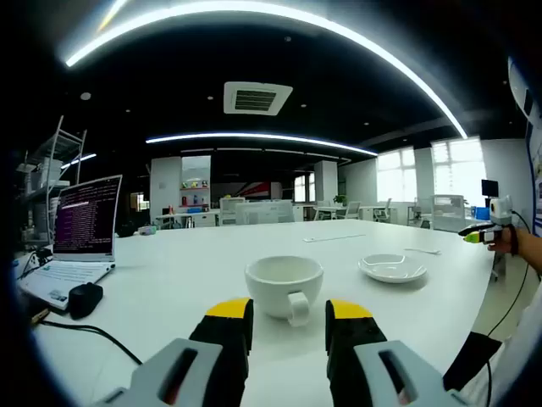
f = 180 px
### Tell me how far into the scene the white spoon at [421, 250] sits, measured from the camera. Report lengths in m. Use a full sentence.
The camera sees the white spoon at [421, 250] at a depth of 0.423m.

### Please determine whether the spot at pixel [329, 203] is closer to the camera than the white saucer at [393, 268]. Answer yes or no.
no

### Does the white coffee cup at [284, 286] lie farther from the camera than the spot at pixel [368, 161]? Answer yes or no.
no

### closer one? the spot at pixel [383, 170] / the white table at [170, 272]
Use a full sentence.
Between the spot at pixel [383, 170] and the white table at [170, 272], the one closer to the camera is the white table at [170, 272].

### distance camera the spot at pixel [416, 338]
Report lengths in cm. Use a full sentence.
From the lens, the spot at pixel [416, 338] is about 12.3cm away.

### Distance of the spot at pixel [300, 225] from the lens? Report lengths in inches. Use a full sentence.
From the viewpoint of this photo, the spot at pixel [300, 225] is 41.9in away.

